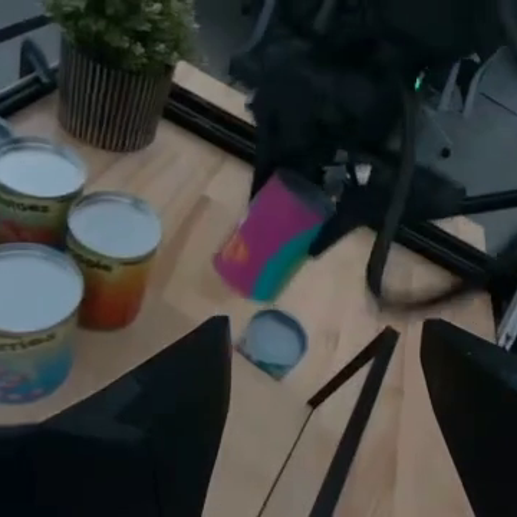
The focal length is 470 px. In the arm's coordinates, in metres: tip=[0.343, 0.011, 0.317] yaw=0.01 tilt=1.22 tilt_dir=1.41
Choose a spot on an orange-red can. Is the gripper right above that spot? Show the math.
Orange-red can: at (112, 259)
Going straight down, the gripper lands: below the image
Gap right in the image ≈ -0.072 m
Gap up in the image ≈ 0.175 m
Image right, in the arm's axes = (cos(yaw), sin(yaw)) = (cos(0.01), sin(0.01)) = (1.000, 0.010)
Image up, in the arm's axes = (-sin(yaw), cos(yaw)) = (-0.010, 1.000)
Move = gap right × image right + gap up × image up = -0.072 × (1.000, 0.010) + 0.175 × (-0.010, 1.000) = (-0.074, 0.174) m
Goal = tip + move = (0.343, 0.011) + (-0.074, 0.174) = (0.269, 0.185) m
Distance to move = √((-0.074)² + 0.174²) = 0.189 m
Lined up (within 0.02 m)? 0.189 ≥ 0.02, so no
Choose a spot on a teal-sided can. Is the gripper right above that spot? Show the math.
Teal-sided can: at (23, 322)
Going straight down, the gripper lands: below the image
Gap right in the image ≈ -0.104 m
Gap up in the image ≈ 0.107 m
Image right, in the arm's axes = (cos(yaw), sin(yaw)) = (cos(0.01), sin(0.01)) = (1.000, 0.010)
Image up, in the arm's axes = (-sin(yaw), cos(yaw)) = (-0.010, 1.000)
Move = gap right × image right + gap up × image up = -0.104 × (1.000, 0.010) + 0.107 × (-0.010, 1.000) = (-0.105, 0.106) m
Goal = tip + move = (0.343, 0.011) + (-0.105, 0.106) = (0.238, 0.117) m
Distance to move = √((-0.105)² + 0.106²) = 0.149 m
Lined up (within 0.02 m)? 0.149 ≥ 0.02, so no
